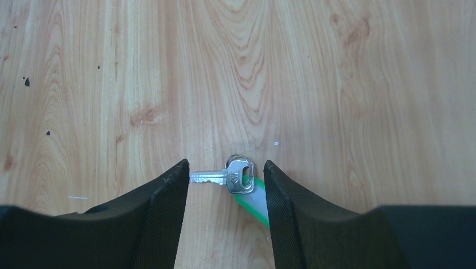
The green key at x=236, y=176 is located 1.1 inches from the end effector's fingertips.
Compared with the jaws, the green tag at x=255, y=203 is off to the right.
